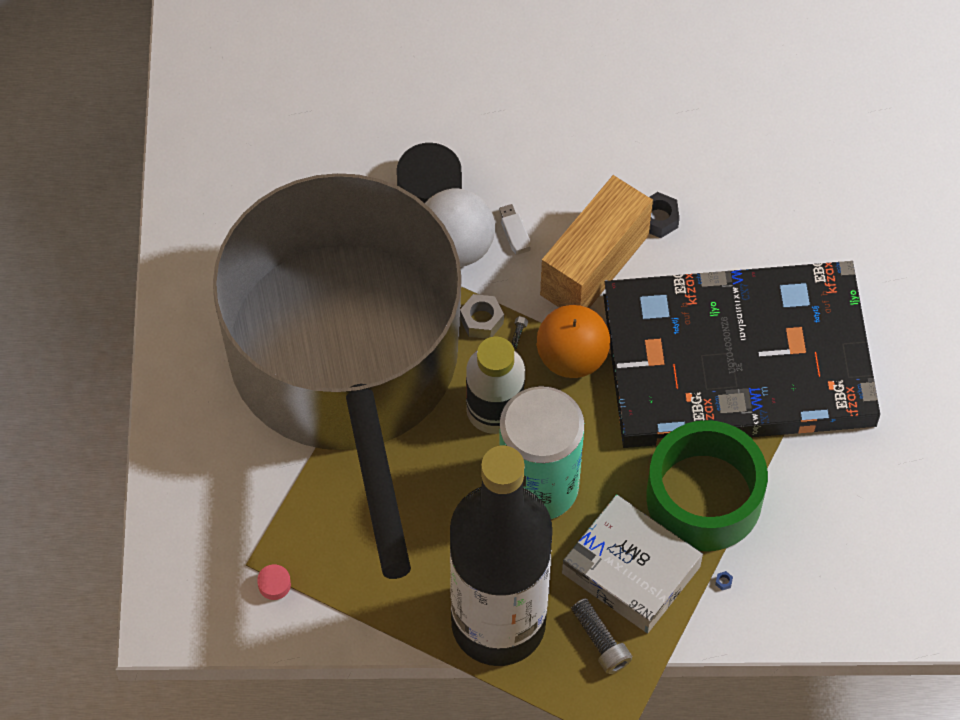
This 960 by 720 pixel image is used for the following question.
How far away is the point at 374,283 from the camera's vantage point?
2316mm

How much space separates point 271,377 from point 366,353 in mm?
151

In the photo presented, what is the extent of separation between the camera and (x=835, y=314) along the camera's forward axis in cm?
228.2

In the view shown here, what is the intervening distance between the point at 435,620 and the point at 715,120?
530mm

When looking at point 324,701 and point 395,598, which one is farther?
point 324,701

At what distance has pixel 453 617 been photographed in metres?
2.14

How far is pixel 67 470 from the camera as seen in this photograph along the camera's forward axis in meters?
3.10

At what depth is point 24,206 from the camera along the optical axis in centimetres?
325.9

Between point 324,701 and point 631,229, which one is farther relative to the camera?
point 324,701

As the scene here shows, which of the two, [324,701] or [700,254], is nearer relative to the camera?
[700,254]

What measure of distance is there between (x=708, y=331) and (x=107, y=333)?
3.617ft

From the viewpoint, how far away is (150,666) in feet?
7.11

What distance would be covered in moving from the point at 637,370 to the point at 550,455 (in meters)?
0.17

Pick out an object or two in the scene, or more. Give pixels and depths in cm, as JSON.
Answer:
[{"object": "block", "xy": [596, 245], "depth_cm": 226.9}]

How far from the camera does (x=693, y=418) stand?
7.344ft

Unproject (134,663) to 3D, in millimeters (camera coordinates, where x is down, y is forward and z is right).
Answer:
(241, 2167, -275)

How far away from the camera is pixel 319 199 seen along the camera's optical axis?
89.10 inches

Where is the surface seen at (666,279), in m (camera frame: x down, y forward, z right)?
(-0.068, 2.297, 0.157)
